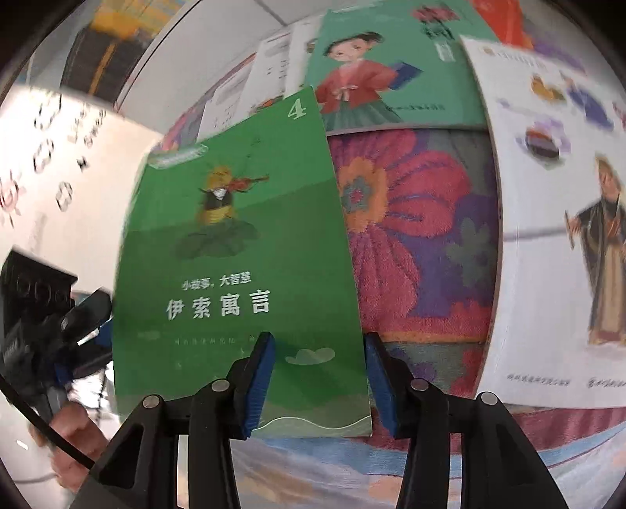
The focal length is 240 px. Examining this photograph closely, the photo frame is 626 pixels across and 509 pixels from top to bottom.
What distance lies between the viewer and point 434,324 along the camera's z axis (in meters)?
0.10

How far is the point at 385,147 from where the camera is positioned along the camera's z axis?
0.13m

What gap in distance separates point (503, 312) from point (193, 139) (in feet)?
1.33

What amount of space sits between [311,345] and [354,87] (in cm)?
17.1

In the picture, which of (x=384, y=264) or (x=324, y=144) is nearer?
(x=384, y=264)

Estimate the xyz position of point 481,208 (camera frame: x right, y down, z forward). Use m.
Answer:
(0.081, -0.033, 0.095)

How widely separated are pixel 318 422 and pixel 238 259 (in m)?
0.11

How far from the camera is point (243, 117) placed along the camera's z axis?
7.66 inches

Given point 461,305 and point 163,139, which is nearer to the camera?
point 461,305

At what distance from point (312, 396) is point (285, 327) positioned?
0.140 ft

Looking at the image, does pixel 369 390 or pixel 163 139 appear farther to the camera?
pixel 163 139

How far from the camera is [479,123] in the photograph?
0.09 metres

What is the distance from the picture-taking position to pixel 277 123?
0.529 ft

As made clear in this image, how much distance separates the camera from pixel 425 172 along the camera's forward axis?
4.41 inches

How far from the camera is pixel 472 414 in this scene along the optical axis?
61mm

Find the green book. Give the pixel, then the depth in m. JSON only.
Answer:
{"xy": [239, 251], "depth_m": 0.151}

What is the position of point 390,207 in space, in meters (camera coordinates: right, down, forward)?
(0.040, -0.037, 0.122)

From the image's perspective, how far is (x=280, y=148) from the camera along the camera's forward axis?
0.16 meters
